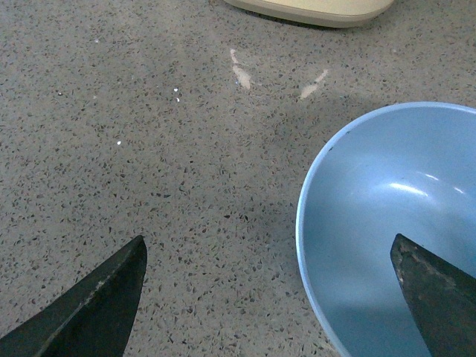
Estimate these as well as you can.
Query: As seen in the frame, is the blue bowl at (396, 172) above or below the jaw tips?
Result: above
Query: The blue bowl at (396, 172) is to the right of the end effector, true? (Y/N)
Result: Y
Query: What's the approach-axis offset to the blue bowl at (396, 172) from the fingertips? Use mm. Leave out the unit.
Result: 75
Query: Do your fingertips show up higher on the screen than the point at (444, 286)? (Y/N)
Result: Y
